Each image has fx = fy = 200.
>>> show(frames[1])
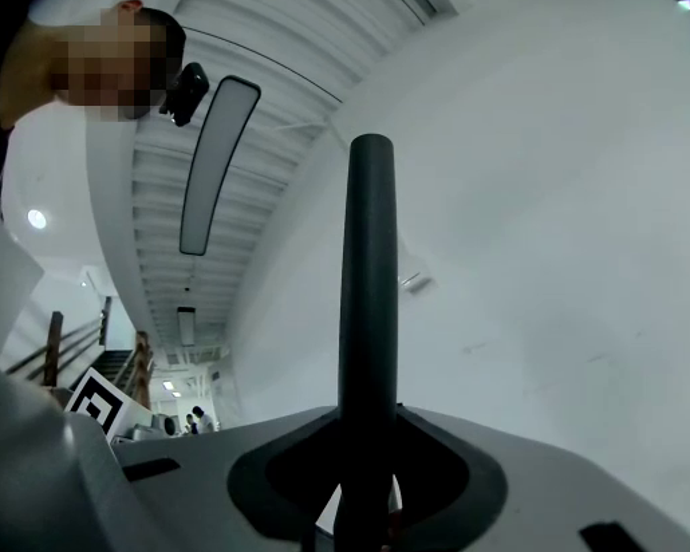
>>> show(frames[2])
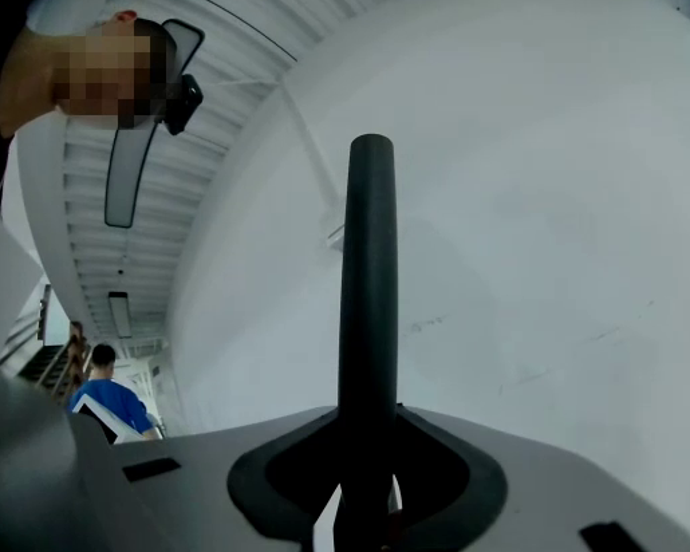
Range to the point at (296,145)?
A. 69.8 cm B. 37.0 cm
A. 69.8 cm
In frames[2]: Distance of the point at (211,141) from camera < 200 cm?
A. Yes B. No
A. Yes
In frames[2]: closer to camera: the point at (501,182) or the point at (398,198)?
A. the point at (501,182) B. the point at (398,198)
A. the point at (501,182)
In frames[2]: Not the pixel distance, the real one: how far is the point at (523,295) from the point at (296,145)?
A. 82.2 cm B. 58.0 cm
A. 82.2 cm
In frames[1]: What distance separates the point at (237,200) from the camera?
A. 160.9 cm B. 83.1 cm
A. 160.9 cm
